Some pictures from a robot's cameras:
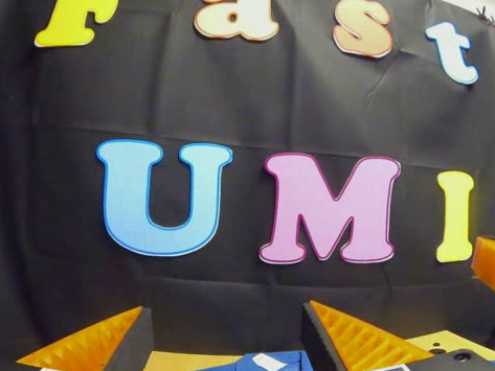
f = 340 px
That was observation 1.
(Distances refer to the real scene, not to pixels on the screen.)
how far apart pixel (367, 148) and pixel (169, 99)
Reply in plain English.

The segment joining pixel (367, 148) and pixel (169, 99) has a length of 19.4 in.

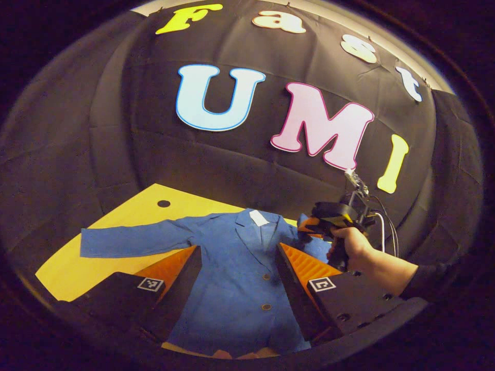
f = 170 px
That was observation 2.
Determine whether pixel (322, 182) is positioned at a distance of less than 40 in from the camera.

yes

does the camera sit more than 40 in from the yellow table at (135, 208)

no

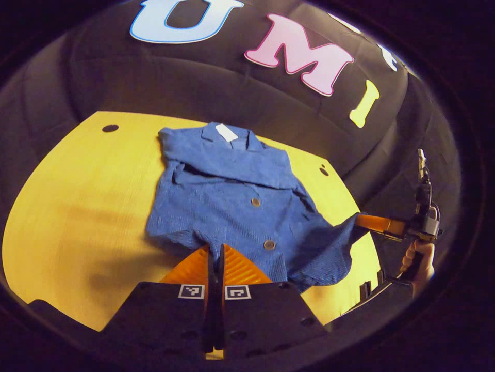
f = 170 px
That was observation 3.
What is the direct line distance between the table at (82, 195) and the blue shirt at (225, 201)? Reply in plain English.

The table at (82, 195) and the blue shirt at (225, 201) sit about 11.9 in from each other.

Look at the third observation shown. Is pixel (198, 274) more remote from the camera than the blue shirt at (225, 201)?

no

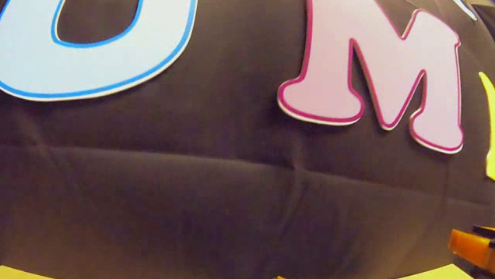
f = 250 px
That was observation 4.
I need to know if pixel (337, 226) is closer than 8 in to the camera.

no

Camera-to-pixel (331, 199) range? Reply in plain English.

Pixel (331, 199) sits 14.2 in from the camera.

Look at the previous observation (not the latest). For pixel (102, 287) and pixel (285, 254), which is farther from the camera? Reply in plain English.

For pixel (102, 287) versus pixel (285, 254), the deeper object is pixel (285, 254).

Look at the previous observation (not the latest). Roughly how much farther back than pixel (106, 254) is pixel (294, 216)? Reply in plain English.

From the viewpoint, pixel (294, 216) is farther than pixel (106, 254) by approximately 9.0 in.

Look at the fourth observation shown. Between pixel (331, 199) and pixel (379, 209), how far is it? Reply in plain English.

Measured point to point, pixel (379, 209) and pixel (331, 199) are 3.6 in apart.

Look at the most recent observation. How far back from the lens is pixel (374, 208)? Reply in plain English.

Along the camera's viewing axis, pixel (374, 208) is 14.1 in out.

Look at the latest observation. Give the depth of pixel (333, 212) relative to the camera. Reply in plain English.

Pixel (333, 212) lies at roughly 14.2 in from the camera.

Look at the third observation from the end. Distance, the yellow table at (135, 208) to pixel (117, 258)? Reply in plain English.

Pixel (117, 258) lies at a distance from the yellow table at (135, 208) of about 9.8 in.

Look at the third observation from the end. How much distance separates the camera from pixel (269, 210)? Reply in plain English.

Measured from the camera, pixel (269, 210) is 28.6 in away.

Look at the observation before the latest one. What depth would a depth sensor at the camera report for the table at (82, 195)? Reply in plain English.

The camera sees the table at (82, 195) at a depth of 7.8 in.

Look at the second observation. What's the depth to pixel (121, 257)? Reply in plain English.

The z-distance from the camera to pixel (121, 257) is 11.7 in.

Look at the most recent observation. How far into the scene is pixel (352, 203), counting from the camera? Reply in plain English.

From the look of it, pixel (352, 203) is 14.1 in from the camera.

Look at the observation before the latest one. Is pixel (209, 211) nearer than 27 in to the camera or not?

yes

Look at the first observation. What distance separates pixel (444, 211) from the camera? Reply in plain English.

The distance from the camera to pixel (444, 211) is 30.9 in.

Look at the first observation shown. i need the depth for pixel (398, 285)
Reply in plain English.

Pixel (398, 285) lies at roughly 30.4 in from the camera.

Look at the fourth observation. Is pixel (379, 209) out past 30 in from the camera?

no

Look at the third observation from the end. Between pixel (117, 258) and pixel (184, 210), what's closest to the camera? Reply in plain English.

When pixel (117, 258) and pixel (184, 210) are compared by distance to the camera, the closer is pixel (117, 258).

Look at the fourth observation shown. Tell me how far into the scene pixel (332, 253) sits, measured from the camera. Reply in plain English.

Relative to the camera, pixel (332, 253) sits at a depth of 14.5 in.

